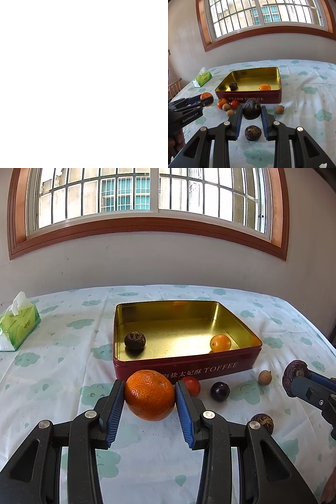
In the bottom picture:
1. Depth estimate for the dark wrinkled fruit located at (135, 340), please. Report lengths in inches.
The dark wrinkled fruit located at (135, 340) has a depth from the camera of 10.6 in.
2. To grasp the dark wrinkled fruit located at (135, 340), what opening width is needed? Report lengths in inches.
The true width of the dark wrinkled fruit located at (135, 340) is 1.5 in.
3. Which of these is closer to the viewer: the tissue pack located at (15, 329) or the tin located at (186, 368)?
In this photo, of the tissue pack located at (15, 329) and the tin located at (186, 368), the one closer to the camera is the tin.
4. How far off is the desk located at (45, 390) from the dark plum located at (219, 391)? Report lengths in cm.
Taking depth into account, the dark plum located at (219, 391) and the desk located at (45, 390) are 25.4 cm apart.
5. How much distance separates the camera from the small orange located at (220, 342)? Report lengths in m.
From the lens, the small orange located at (220, 342) is about 0.257 m away.
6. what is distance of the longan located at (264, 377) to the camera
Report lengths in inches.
The distance from the camera to the longan located at (264, 377) is 8.0 in.
